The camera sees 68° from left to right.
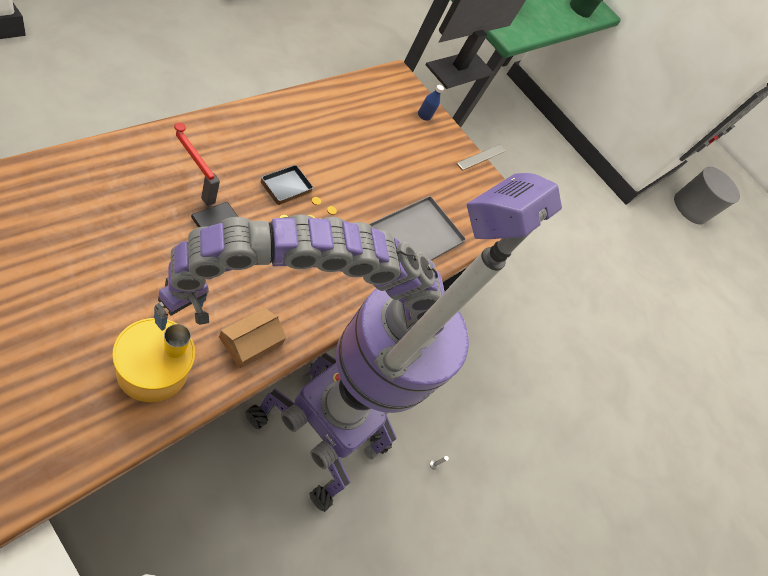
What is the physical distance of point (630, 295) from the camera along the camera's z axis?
12.333 feet

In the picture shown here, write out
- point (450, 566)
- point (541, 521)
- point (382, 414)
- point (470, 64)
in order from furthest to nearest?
1. point (470, 64)
2. point (541, 521)
3. point (450, 566)
4. point (382, 414)

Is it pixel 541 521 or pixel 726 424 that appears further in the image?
pixel 726 424

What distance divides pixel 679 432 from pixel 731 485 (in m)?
0.400

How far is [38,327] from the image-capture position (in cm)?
156.4

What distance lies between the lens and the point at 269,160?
215.6cm

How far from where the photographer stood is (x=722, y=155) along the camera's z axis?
517.7cm

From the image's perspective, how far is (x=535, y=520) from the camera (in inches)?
106.59

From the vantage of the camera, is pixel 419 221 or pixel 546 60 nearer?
pixel 419 221

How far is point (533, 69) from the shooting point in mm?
4359

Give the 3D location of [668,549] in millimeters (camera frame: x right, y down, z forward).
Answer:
(1447, 1330, 2901)

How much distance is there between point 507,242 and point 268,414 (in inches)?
64.92

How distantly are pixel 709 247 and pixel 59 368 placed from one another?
443.8 centimetres

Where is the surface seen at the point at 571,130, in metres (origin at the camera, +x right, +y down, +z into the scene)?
(1.418, -1.191, 4.314)

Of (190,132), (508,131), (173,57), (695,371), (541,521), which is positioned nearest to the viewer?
(190,132)

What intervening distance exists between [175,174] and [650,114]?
325.8 cm

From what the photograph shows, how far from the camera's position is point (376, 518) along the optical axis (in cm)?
243.8

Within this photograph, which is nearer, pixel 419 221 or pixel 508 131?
pixel 419 221

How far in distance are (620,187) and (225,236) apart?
3.769 m

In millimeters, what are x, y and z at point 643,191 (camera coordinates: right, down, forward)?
(1919, -714, 4217)

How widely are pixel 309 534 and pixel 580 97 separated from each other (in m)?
3.501

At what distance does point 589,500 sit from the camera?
287.1 cm

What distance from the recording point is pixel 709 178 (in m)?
4.289
